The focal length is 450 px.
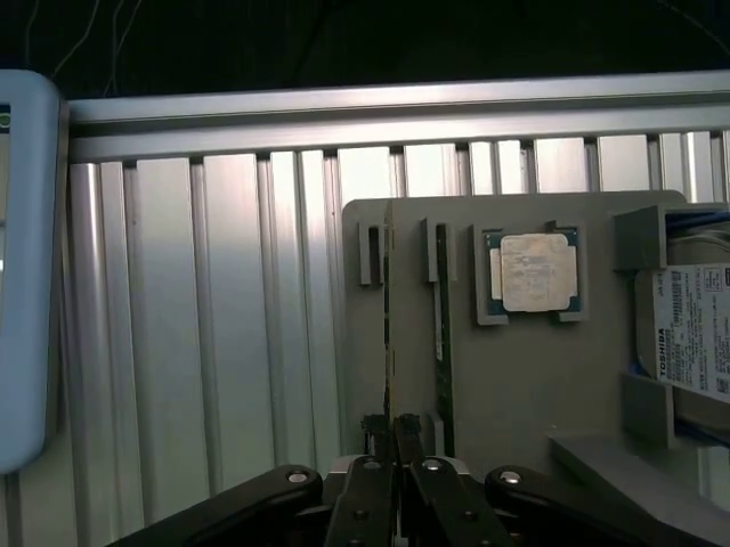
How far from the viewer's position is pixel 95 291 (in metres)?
0.264

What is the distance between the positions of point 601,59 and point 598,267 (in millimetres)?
1122

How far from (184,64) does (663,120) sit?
3.694ft

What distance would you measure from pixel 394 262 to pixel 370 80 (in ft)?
3.157

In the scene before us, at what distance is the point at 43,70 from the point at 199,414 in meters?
1.252

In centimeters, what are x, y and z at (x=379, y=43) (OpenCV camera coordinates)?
(3.8, -58.0, 109.9)

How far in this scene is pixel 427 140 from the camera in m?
0.271

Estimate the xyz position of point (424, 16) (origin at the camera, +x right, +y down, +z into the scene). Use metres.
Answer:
(0.152, -0.653, 1.106)

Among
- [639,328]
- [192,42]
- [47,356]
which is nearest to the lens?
[47,356]

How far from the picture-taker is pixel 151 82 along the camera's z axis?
3.616ft

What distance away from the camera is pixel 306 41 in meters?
1.051

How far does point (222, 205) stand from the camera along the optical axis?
0.267 m

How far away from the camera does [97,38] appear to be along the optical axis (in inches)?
43.69

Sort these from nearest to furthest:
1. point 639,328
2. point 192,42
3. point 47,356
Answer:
point 47,356
point 639,328
point 192,42

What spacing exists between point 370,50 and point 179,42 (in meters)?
0.474

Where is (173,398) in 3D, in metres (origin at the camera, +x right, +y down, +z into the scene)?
(-0.112, 0.071, 0.264)

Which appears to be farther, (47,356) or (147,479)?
(147,479)

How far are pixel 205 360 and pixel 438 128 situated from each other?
0.647ft

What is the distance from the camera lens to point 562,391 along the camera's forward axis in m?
0.263

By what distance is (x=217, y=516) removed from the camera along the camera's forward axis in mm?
83

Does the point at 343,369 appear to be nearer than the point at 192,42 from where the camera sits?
Yes

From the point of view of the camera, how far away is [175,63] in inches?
43.40

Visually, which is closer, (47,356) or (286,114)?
(47,356)
